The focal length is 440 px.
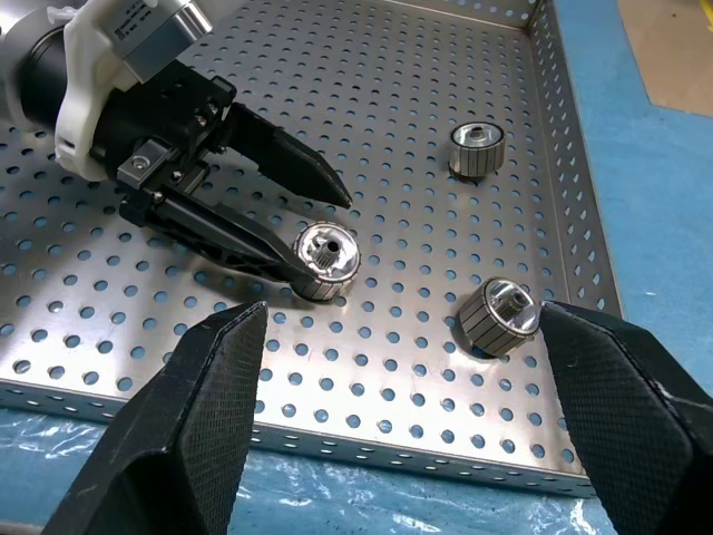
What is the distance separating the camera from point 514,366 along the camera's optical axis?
8.70 inches

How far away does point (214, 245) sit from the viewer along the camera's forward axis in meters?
0.187

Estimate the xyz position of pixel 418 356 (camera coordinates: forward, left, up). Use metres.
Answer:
(0.217, -0.034, -0.045)

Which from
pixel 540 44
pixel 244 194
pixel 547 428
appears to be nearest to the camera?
pixel 547 428

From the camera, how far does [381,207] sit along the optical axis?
0.873 feet

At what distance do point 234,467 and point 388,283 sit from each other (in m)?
0.168

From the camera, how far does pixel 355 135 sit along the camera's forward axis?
0.297 m

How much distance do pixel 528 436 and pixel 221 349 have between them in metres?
0.176

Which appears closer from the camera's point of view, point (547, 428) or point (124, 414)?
point (124, 414)

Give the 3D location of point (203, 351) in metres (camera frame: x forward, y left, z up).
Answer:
(0.075, 0.025, -0.015)

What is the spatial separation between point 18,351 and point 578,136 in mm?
329

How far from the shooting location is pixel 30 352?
185mm

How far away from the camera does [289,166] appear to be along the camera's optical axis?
0.234 meters

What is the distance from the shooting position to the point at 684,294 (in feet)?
0.869

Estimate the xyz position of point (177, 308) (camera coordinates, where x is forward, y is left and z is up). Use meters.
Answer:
(0.208, 0.082, -0.020)

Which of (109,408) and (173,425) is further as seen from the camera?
(109,408)

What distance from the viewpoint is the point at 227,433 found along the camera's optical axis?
0.075 m

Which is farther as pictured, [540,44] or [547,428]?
[540,44]

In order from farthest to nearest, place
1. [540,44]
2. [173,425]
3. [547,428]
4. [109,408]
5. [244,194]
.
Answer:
[540,44] → [244,194] → [547,428] → [109,408] → [173,425]

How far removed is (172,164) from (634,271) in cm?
26.9

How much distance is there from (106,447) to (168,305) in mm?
157

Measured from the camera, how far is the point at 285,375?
200 millimetres

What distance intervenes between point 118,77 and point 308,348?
13.9 centimetres
